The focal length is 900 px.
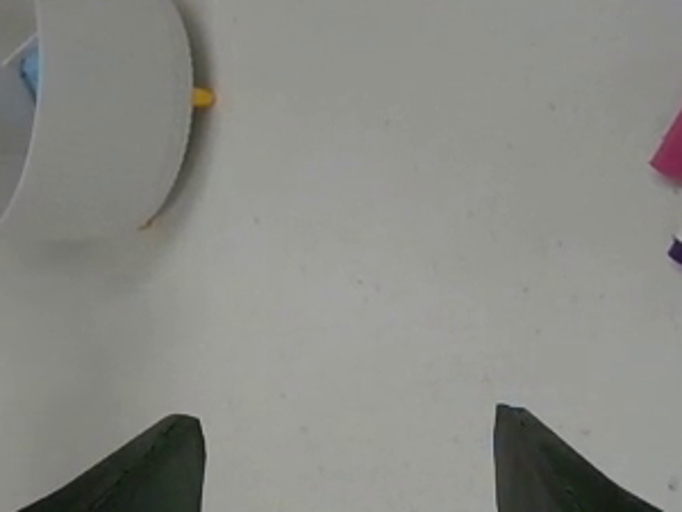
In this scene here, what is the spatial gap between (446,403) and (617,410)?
74 mm

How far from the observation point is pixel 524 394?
1.030ft

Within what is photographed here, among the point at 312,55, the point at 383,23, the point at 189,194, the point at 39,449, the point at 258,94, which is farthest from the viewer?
the point at 39,449

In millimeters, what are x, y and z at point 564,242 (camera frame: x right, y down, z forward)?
(76, -4, 303)

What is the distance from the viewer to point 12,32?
18.00 inches

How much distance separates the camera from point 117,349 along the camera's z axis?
0.542 m

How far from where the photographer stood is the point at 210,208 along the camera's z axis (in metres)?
0.467

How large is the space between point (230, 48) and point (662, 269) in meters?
0.262

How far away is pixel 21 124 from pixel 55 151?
0.136ft

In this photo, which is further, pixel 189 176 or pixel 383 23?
pixel 189 176

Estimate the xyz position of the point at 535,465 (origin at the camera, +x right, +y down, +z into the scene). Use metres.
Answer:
(0.025, 0.026, 0.111)

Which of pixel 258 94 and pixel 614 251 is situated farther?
pixel 258 94

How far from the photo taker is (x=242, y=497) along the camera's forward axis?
0.441 m

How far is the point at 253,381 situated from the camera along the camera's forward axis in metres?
0.436

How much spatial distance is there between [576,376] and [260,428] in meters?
0.184

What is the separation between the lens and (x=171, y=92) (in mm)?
456

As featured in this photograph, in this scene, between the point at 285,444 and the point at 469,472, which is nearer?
the point at 469,472

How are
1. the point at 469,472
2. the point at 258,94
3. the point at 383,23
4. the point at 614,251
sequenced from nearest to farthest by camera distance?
the point at 614,251
the point at 469,472
the point at 383,23
the point at 258,94

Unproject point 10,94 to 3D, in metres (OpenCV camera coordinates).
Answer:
(-0.161, -0.078, 0.449)

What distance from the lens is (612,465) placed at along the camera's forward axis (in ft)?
0.937

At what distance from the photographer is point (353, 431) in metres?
0.381

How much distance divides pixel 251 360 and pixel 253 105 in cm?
12.3

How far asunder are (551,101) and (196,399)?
25.7 cm
